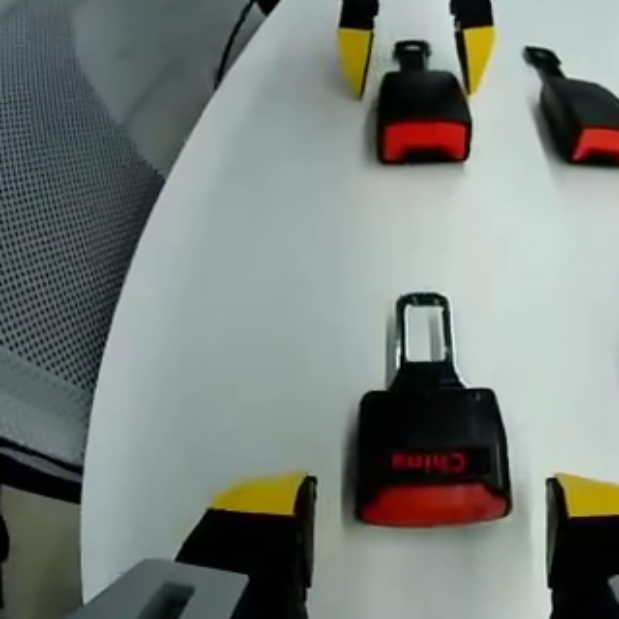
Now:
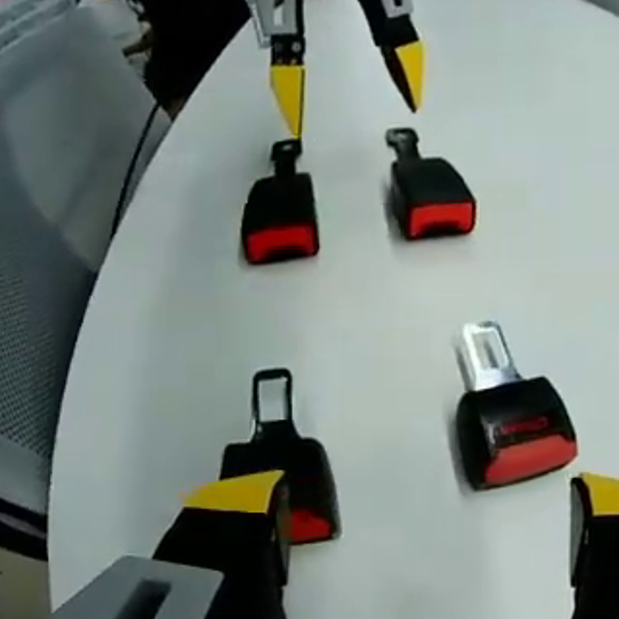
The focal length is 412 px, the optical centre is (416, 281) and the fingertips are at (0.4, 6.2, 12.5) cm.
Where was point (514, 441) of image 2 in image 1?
out of view
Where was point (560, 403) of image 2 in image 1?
out of view
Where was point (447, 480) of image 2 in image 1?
out of view
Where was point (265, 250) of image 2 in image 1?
[403, 148]
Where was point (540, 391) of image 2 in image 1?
out of view
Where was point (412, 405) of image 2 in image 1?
[586, 353]
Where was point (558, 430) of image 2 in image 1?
out of view
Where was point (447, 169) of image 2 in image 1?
[607, 95]
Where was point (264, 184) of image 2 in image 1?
[396, 77]
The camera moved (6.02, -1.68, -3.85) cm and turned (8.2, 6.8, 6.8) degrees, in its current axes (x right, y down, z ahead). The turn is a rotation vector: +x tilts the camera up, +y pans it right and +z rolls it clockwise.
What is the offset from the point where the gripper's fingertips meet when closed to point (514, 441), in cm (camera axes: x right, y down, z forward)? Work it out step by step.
Match in image 1: out of view, so can't triangulate
Depth ≈ 16.5 cm
Right of the camera ≈ 4.3 cm
Down from the camera ≈ 6.9 cm
Offset = (right, down, depth) - fingertips = (4.3, 6.9, 16.5) - (0.4, 6.2, 12.5) = (3.9, 0.7, 4.0) cm
Would closing now pinch that exact spot? no
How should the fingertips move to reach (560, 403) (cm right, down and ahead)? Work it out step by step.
Match in image 1: out of view, so can't triangulate
Depth ≈ 17.8 cm
Right of the camera ≈ 6.7 cm
Down from the camera ≈ 5.7 cm
Offset = (right, down, depth) - fingertips = (6.7, 5.7, 17.8) - (0.4, 6.2, 12.5) = (6.3, -0.5, 5.3) cm
Would closing now pinch that exact spot? no
